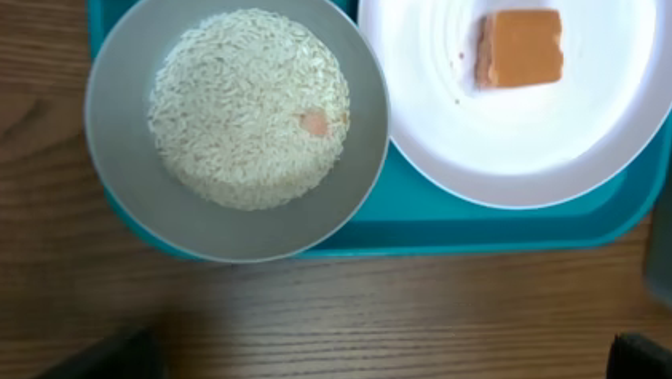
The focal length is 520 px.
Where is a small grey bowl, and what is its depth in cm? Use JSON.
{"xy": [213, 232], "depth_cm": 23.3}
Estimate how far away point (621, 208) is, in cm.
30.5
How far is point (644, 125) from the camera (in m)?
0.291
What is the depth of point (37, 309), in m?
0.256
